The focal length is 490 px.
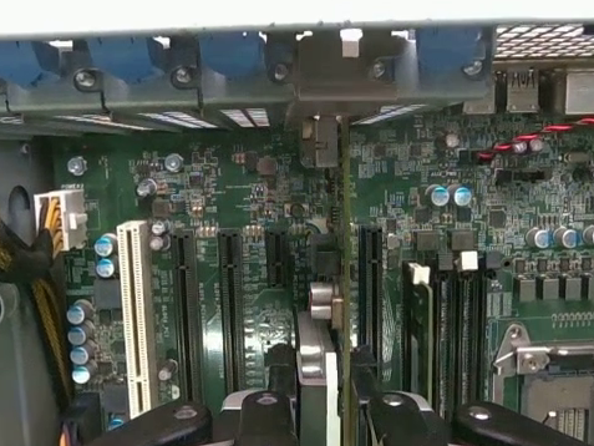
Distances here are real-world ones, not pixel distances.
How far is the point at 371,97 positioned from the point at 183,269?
132 mm

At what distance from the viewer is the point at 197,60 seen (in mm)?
100

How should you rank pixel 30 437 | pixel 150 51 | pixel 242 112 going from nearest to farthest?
pixel 150 51 < pixel 242 112 < pixel 30 437

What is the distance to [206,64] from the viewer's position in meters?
0.091

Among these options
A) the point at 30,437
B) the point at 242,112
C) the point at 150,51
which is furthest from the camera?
the point at 30,437

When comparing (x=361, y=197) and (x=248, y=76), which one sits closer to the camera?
(x=248, y=76)

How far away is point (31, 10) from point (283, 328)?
0.594 feet

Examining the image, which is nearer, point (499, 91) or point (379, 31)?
point (379, 31)

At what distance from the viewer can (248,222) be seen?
215 millimetres

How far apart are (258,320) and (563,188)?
14.9 centimetres

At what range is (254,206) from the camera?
0.215 meters

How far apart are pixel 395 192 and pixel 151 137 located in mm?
109

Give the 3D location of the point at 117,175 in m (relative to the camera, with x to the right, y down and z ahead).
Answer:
(-0.078, -0.021, 0.210)

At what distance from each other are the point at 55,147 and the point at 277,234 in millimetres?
102

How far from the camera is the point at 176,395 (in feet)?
0.742

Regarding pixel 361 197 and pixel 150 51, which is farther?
pixel 361 197

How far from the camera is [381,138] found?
0.213 meters

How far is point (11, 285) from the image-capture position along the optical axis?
173mm

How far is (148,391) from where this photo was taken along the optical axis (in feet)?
0.691

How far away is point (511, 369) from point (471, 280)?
1.90 inches

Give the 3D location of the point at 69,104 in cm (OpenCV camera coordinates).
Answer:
(-4.8, -2.5, 10.1)

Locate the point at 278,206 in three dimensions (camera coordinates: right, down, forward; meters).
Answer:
(-0.008, -0.007, 0.215)

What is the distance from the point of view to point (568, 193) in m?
0.219
